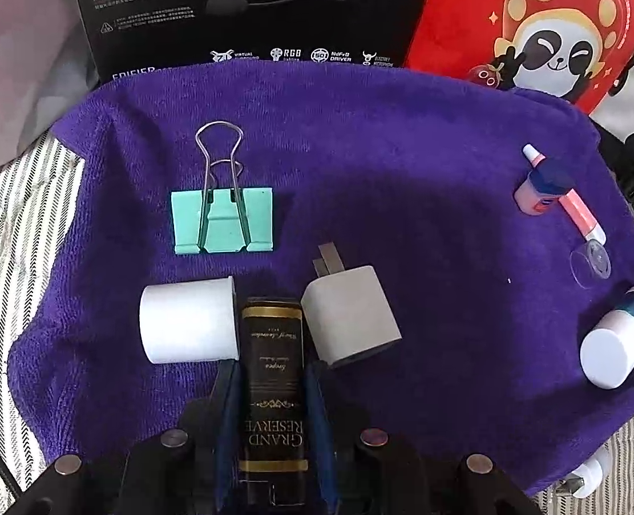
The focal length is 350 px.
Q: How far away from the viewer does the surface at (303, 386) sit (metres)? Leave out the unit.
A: 0.112
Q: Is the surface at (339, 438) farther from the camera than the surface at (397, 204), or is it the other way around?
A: surface at (397, 204)
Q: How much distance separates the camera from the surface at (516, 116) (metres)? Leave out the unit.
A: 0.202
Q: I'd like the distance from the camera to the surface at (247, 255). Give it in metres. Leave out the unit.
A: 0.144
